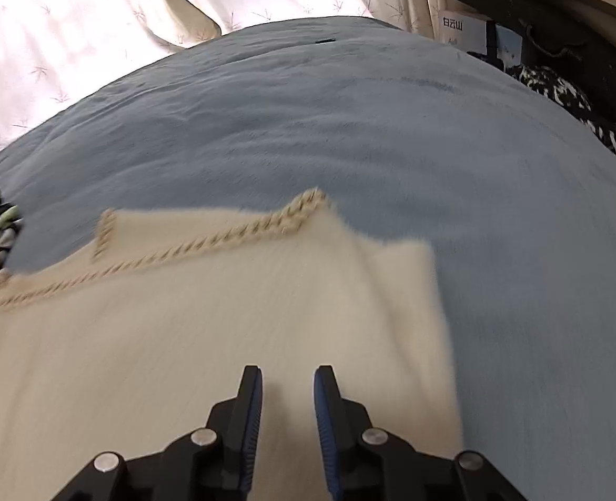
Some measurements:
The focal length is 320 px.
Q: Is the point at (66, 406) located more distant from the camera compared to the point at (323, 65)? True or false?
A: False
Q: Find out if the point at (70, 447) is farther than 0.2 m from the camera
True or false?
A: False
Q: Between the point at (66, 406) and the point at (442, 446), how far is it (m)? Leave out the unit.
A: 0.192
